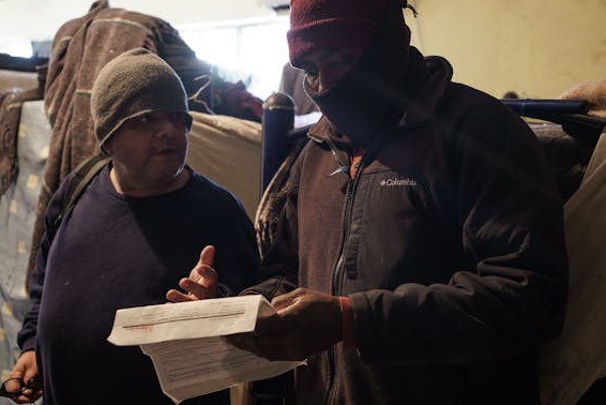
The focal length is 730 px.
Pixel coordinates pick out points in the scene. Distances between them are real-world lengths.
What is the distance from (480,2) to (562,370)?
3707 millimetres

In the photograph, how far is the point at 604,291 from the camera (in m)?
1.22

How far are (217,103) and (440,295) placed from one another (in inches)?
70.5

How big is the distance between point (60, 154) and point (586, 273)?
170cm

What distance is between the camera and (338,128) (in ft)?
4.04

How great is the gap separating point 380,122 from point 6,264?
77.7 inches

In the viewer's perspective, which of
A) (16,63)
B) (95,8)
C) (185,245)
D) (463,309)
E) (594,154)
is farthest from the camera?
(16,63)

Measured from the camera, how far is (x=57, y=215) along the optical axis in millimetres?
1886

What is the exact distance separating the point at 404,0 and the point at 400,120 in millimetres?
214

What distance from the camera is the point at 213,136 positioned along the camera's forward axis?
2.40 m

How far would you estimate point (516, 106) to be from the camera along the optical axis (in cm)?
138

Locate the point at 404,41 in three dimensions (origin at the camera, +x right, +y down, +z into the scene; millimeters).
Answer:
(163, -259, 1178)

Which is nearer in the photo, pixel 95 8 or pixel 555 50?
pixel 95 8

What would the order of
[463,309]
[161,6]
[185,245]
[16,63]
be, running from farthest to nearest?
[161,6]
[16,63]
[185,245]
[463,309]

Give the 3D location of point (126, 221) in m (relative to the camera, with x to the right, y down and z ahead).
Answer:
(-0.40, 0.04, 1.69)

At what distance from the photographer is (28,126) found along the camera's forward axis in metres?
2.65

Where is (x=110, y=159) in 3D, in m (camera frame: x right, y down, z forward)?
(-0.49, -0.11, 1.88)

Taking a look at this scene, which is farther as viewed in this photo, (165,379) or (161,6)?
(161,6)

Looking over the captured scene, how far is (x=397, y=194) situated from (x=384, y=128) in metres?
0.13

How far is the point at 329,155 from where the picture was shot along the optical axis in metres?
1.29

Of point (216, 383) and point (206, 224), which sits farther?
point (206, 224)

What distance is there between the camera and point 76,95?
2.36 m

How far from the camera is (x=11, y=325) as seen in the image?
2687 millimetres
